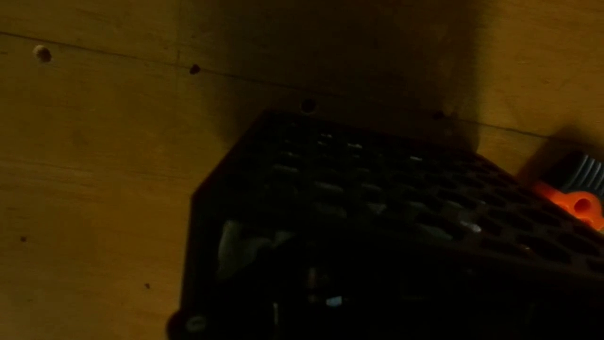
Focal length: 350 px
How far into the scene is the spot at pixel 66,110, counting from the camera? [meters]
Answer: 0.216 meters
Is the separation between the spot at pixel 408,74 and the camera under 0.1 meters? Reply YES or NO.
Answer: NO
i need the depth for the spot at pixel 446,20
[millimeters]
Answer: 187 millimeters
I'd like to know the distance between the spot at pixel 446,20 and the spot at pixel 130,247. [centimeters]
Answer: 25.2 centimeters
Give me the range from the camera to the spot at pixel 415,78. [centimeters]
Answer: 19.8 centimeters
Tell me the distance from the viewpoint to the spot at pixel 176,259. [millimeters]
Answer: 250 millimeters
